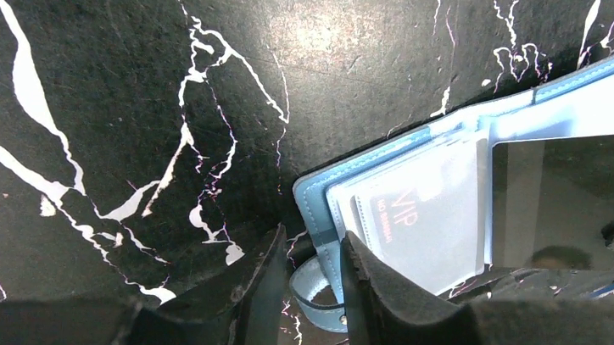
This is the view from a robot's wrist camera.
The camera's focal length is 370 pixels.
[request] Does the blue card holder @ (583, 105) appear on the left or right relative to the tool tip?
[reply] Right, no doubt.
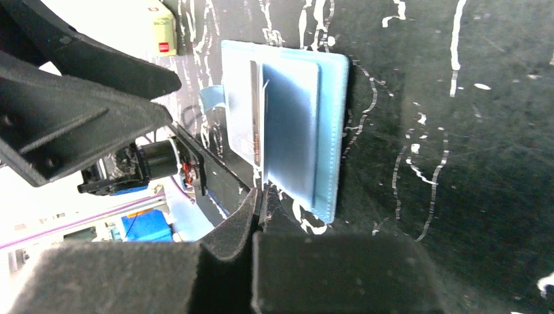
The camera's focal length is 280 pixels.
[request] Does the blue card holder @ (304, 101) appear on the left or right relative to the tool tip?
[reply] Right, no doubt.
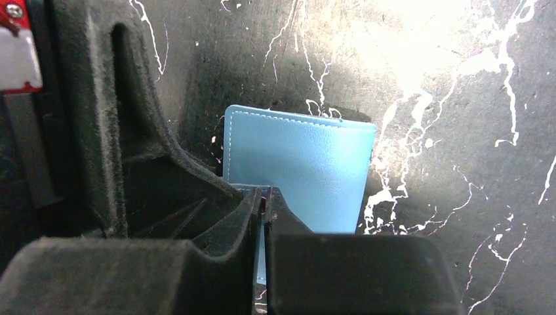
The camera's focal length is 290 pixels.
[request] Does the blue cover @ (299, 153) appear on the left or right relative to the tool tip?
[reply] Right, no doubt.
